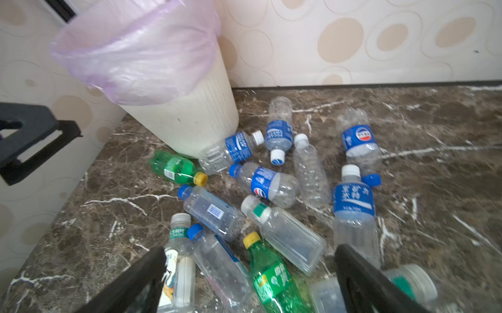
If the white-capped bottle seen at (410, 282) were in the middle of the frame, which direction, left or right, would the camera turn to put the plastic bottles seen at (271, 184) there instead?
Left.

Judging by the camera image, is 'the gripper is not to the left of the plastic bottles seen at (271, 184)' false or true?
False.

